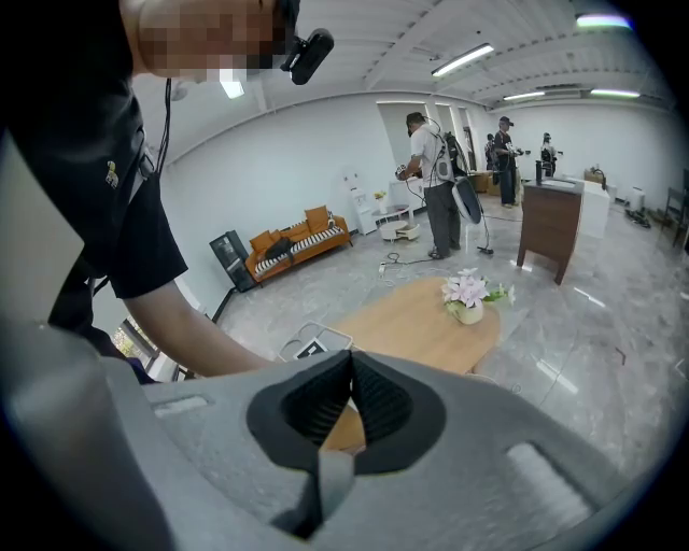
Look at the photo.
Q1. Depth reading at point (x=439, y=251)?
A1. 169 centimetres

Q2. What's the distance to point (x=228, y=296) from the camera position?
A2. 273 centimetres

Q3. What's nearer the camera in this picture, point (x=370, y=257) or point (x=419, y=347)?
A3. point (x=419, y=347)

Q4. Does point (x=198, y=281) sit beyond the 500 centimetres mark from the camera? Reply YES or NO.
A4. NO

Q5. How far apart, point to point, are point (x=228, y=296) and point (x=198, y=281)?
A5. 73 centimetres

Q6. What distance separates point (x=199, y=287) from the camera?
A6. 206 centimetres

Q7. Point (x=199, y=228) is how far from the camera?
A7. 234 centimetres

Q8. Let me check the distance from point (x=419, y=347) to point (x=199, y=287).
A8. 303 centimetres

